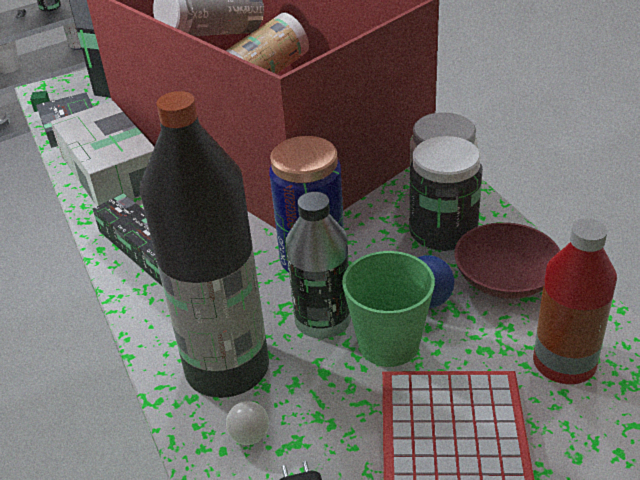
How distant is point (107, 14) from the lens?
1.072 meters

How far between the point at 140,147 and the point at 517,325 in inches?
20.80

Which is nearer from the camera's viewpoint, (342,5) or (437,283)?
(437,283)

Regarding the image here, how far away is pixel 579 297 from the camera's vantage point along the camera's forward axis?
2.427ft

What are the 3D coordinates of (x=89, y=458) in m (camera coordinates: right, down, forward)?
(-0.442, 0.419, 1.598)

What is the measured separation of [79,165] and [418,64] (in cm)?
45.2

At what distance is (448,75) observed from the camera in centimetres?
265.6

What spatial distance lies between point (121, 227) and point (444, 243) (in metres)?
0.380

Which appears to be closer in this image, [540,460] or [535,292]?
[540,460]

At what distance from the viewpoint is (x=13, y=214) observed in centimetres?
222.0

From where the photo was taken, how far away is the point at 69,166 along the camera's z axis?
1.154 m

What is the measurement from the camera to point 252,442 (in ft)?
2.508

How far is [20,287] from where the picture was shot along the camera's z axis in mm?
1992

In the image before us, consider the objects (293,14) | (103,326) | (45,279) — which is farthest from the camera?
(45,279)

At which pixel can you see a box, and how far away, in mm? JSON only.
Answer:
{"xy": [103, 151], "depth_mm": 1078}

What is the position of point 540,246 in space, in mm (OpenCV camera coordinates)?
(249, 7, 940)

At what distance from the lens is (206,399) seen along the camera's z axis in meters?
0.826

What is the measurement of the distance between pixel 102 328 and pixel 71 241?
0.347 meters
